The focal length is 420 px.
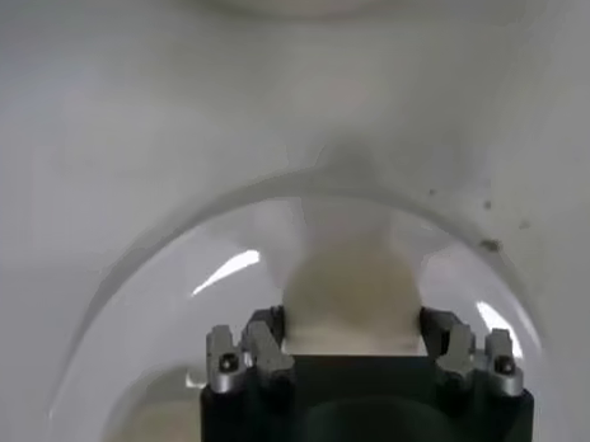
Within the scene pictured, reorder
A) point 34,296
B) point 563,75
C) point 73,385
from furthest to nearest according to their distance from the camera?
point 563,75 → point 34,296 → point 73,385

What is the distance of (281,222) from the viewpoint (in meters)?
0.275

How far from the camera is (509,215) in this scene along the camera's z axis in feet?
0.991

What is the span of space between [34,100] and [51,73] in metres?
0.022

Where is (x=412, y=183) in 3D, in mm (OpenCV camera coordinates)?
(87, -28, 303)

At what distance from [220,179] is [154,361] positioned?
0.125m

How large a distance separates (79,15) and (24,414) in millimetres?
266

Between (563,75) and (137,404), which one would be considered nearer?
(137,404)

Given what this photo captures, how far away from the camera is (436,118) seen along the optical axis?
1.017 feet

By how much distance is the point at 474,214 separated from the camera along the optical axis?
302 millimetres

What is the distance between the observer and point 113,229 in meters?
0.292

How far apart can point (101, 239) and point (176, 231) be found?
1.90 inches

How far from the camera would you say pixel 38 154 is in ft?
0.971

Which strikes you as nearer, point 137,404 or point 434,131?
point 137,404

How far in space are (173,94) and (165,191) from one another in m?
0.069

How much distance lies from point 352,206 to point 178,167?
4.86 inches

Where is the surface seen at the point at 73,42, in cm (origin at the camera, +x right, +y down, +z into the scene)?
(-15.4, -12.4, 30.6)

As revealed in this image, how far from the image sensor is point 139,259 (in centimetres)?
29.0

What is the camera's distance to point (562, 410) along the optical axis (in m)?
0.279

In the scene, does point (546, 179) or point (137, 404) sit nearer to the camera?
point (137, 404)

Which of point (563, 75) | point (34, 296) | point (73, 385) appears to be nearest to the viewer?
point (73, 385)

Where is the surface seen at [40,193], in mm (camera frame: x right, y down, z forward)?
(-167, -18, 293)

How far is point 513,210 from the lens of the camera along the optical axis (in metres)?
0.303
